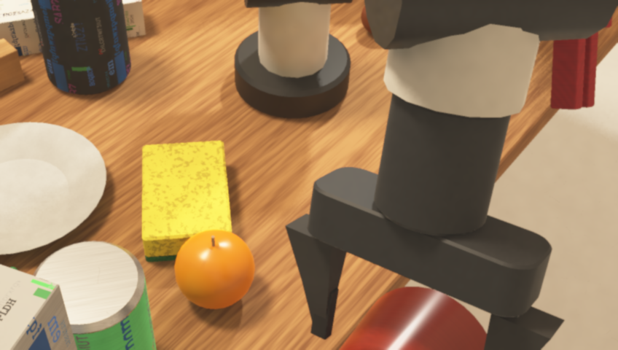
range to the sponge at x=182, y=195: 711 millimeters
range to the point at x=436, y=181: 397 millimeters
range to the point at x=567, y=138: 1990 millimeters
range to the point at x=477, y=135: 389 millimeters
